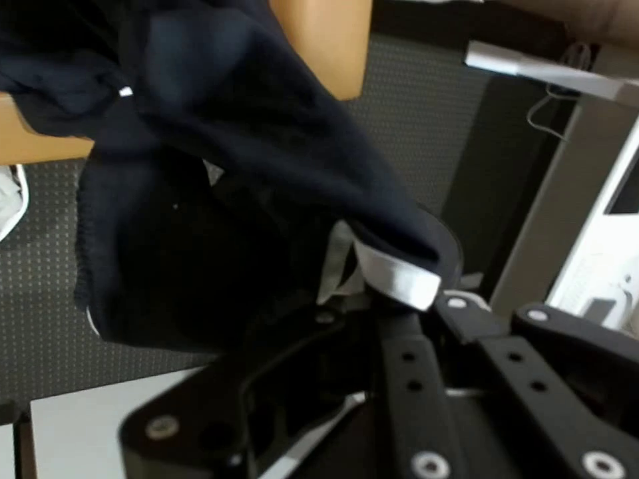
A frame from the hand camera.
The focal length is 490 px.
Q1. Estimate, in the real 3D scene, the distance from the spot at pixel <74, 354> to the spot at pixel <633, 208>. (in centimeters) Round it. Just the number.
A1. 194

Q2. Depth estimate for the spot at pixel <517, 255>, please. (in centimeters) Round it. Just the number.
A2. 258

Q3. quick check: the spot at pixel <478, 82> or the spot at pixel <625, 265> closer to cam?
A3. spot at pixel <625, 265>

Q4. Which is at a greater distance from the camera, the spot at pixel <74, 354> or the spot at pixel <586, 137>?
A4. spot at pixel <586, 137>

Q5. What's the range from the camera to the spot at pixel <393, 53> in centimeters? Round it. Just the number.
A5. 178

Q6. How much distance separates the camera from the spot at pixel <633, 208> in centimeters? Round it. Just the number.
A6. 160

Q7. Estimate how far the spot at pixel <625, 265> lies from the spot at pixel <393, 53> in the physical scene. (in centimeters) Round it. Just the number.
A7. 113

